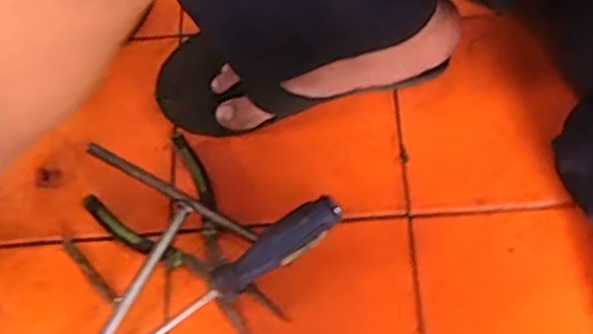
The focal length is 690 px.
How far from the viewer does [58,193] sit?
0.615 meters

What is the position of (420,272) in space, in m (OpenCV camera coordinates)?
(0.101, 0.086, 0.562)

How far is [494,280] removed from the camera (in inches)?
21.79

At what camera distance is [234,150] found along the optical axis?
2.021 feet

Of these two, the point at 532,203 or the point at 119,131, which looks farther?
the point at 119,131

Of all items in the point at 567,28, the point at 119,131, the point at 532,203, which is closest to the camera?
the point at 567,28

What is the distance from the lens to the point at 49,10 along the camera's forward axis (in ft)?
1.101

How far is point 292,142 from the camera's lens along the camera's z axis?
621 millimetres

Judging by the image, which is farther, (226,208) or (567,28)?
(226,208)

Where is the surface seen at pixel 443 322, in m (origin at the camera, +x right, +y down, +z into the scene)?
(0.116, 0.122, 0.544)

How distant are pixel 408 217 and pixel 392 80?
121mm

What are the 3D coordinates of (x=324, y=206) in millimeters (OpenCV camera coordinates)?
(22, 30, 533)

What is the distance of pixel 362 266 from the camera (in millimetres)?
566

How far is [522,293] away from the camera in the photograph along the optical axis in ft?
1.792

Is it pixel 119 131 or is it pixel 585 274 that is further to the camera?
pixel 119 131

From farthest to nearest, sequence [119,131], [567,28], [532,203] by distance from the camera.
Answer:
1. [119,131]
2. [532,203]
3. [567,28]

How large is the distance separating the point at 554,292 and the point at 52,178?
43.1 cm

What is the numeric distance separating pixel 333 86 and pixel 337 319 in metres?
0.194

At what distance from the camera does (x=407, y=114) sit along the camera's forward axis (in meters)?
0.623

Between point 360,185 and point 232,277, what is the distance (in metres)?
0.137

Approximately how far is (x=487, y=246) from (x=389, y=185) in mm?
97

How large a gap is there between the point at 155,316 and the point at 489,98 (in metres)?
0.341

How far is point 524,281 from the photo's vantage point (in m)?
0.549
